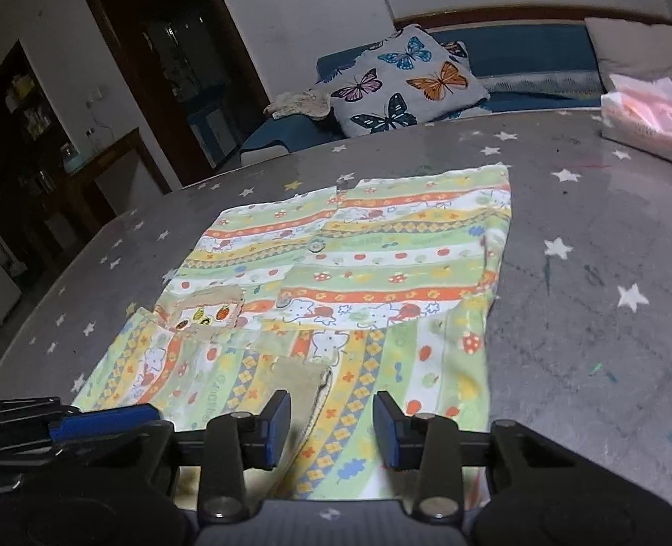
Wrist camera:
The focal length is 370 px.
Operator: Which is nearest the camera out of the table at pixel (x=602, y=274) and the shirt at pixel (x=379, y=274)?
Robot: table
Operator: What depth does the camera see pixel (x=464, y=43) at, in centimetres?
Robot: 142.5
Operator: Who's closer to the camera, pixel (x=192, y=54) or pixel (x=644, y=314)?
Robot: pixel (x=644, y=314)
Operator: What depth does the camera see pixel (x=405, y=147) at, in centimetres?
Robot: 45.7
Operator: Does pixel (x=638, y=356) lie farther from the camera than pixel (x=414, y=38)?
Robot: no
